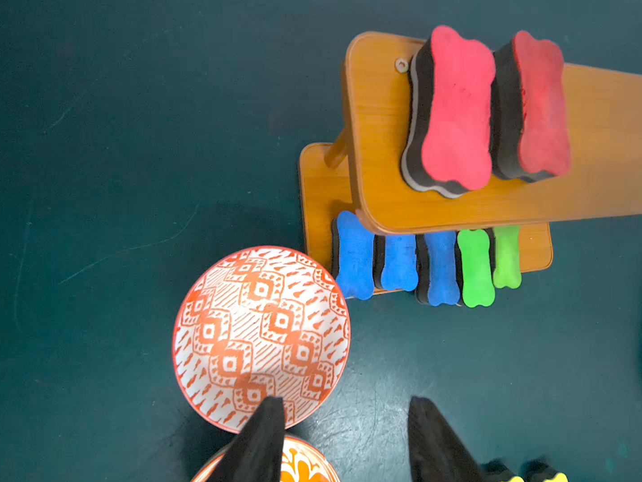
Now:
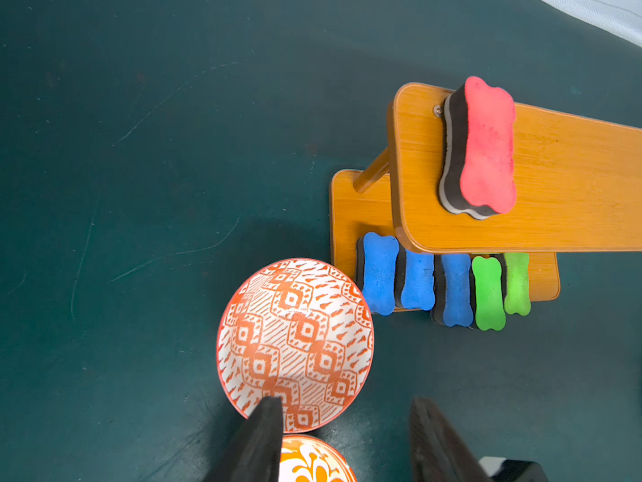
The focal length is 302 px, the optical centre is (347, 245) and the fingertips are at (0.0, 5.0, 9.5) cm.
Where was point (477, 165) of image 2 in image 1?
[444, 134]
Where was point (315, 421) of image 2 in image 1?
[289, 419]
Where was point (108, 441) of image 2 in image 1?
[71, 453]
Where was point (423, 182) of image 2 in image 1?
[386, 152]
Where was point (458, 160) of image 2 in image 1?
[422, 128]
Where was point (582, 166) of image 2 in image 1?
[573, 123]
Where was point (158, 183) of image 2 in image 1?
[100, 172]
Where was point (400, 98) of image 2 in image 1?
[353, 52]
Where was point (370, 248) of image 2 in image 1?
[344, 229]
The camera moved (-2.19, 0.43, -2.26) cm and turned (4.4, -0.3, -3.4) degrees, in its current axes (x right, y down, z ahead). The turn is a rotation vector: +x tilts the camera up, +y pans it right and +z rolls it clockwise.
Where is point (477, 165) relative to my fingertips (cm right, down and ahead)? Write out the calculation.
Match in image 1: (444, 134)
Lens distortion: small
Corrected for the turn = (444, 134) rotated by (-4.4, 0.3, 3.4) degrees = (449, 165)
Shift in x = 449 − 477 = -28 px
Pixels from centre = 449 − 347 = 102 px
Depth = (focal length × move right − pixels from centre × move ahead) ÷ shift = (302 × (-2.19) − 102 × (-2.26)) ÷ (-28) = (-661.38 − (-230.52)) ÷ (-28) = -430.86 ÷ (-28) = 15.4 cm
Right of the camera ≈ 6.7 cm
Down from the camera ≈ -3.8 cm
Offset = (right, down, depth) − fingertips = (6.7, -3.8, 15.4) − (0.0, 5.0, 9.5) = (6.7, -8.8, 5.9) cm
Would closing now pinch that exact spot? no
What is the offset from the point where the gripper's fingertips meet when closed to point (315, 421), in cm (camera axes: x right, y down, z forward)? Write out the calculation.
Match in image 1: (289, 419)
Lens distortion: small
Corrected for the turn = (289, 419) rotated by (-4.4, 0.3, 3.4) degrees = (276, 447)
Shift in x = 276 − 315 = -39 px
Pixels from centre = 276 − 347 = -71 px
Depth = (focal length × move right − pixels from centre × move ahead) ÷ shift = (302 × (-2.19) − (-71) × (-2.26)) ÷ (-39) = (-661.38 − 160.46) ÷ (-39) = -821.84 ÷ (-39) = 21.1 cm
Right of the camera ≈ -2.2 cm
Down from the camera ≈ 11.5 cm
Offset = (right, down, depth) − fingertips = (-2.2, 11.5, 21.1) − (0.0, 5.0, 9.5) = (-2.2, 6.5, 11.6) cm
Would closing now pinch that exact spot? no
